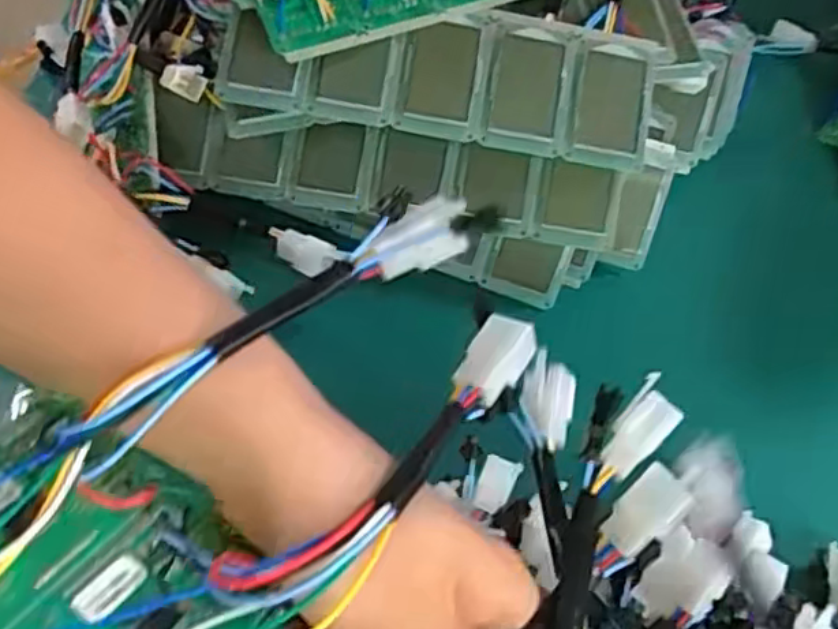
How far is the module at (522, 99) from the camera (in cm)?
48.4
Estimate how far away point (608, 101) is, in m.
0.485
